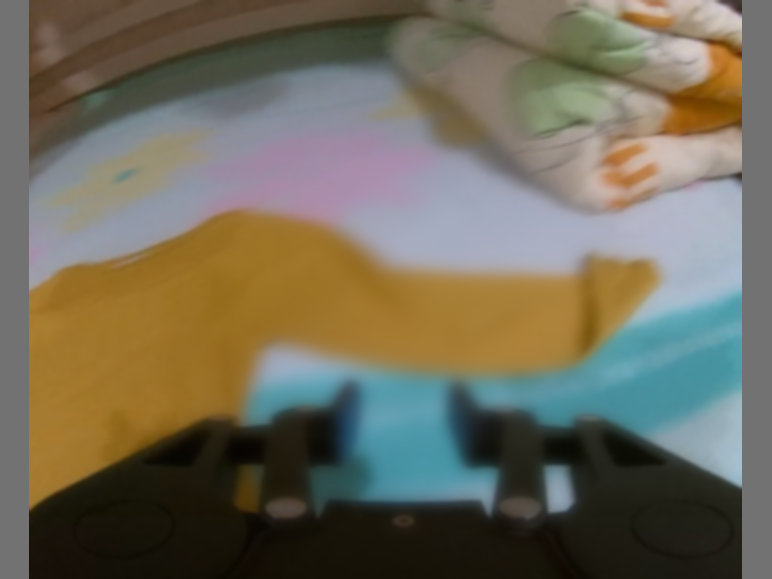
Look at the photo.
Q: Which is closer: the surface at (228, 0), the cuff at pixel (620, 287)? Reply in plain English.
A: Looks like the cuff at pixel (620, 287).
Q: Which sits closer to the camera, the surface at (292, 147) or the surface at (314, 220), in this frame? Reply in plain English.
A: Should be the surface at (314, 220).
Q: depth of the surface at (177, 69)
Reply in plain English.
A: The surface at (177, 69) sits about 0.831 m away.
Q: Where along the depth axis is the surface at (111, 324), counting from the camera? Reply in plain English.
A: 0.323 m, roughly.
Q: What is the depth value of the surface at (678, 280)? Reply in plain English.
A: Somewhere near 0.314 m.
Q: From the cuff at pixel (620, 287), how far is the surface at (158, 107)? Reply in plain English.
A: ~0.901 m
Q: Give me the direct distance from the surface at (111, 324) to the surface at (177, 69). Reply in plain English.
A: Looks like 0.846 m.
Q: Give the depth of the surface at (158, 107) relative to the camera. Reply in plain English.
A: Roughly 0.703 m.
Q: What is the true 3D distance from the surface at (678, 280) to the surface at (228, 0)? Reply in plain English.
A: 1.142 m or so.
